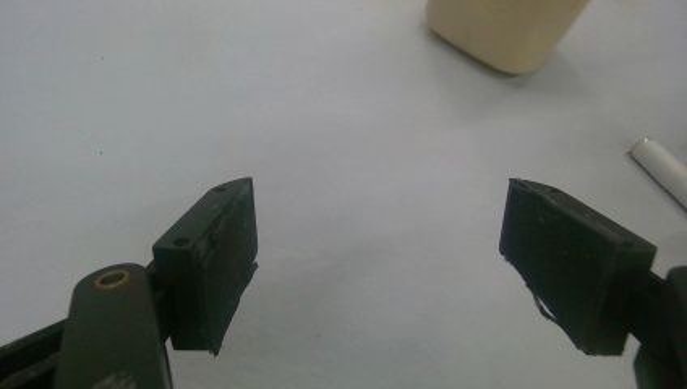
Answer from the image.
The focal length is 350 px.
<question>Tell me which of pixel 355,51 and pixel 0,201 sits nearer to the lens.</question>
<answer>Pixel 0,201.</answer>
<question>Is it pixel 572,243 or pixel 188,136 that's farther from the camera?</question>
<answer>Pixel 188,136.</answer>
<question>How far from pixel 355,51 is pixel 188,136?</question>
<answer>Around 4.4 inches.</answer>
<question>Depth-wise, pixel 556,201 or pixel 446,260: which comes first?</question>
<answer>Pixel 556,201.</answer>
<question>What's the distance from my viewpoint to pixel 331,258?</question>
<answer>Around 5.6 inches.</answer>
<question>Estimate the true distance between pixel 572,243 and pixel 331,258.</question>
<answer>Around 3.5 inches.</answer>
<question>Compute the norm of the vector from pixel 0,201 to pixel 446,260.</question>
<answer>Around 7.0 inches.</answer>
